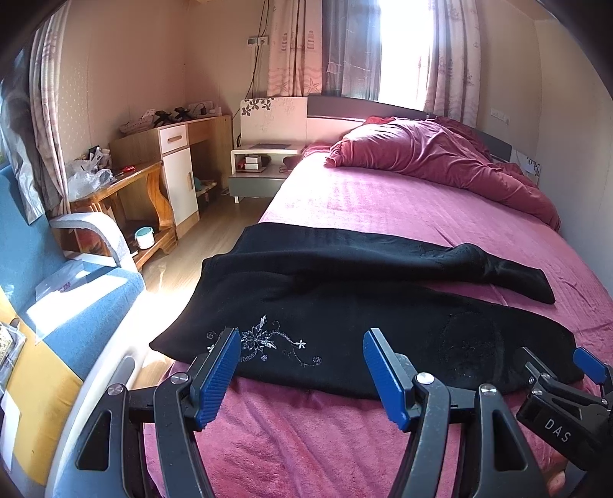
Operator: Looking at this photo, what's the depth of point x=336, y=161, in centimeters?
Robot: about 106.1 cm
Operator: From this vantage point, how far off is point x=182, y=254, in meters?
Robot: about 1.276 m
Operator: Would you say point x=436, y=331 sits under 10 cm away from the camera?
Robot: no
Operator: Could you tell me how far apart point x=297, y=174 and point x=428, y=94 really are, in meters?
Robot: about 1.461 m
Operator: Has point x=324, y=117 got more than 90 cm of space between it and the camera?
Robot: yes
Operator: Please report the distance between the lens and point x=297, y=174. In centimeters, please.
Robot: about 94.5 cm
